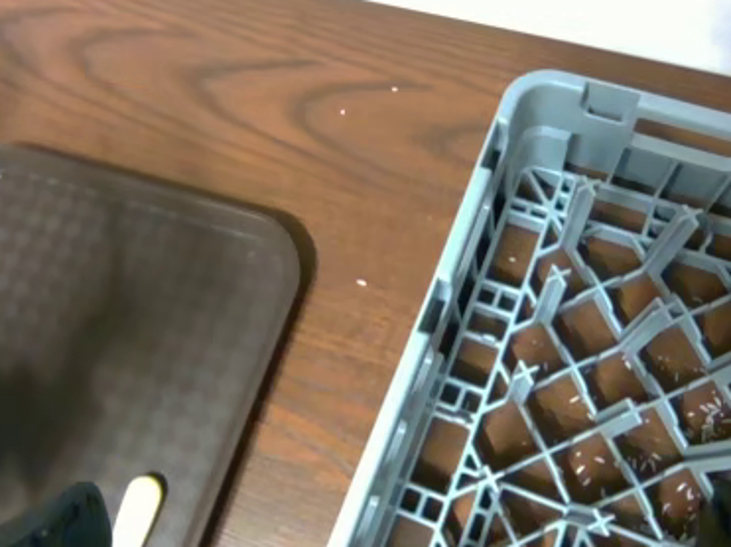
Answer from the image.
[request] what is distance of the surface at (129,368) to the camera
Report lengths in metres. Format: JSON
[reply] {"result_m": 0.435}
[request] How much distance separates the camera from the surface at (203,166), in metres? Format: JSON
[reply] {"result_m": 0.482}
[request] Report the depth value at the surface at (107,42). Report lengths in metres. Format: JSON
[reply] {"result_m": 0.537}
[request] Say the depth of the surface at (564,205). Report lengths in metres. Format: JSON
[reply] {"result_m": 0.417}
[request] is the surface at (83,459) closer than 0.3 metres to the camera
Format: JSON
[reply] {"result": false}
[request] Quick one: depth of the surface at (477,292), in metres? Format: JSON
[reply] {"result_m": 0.402}
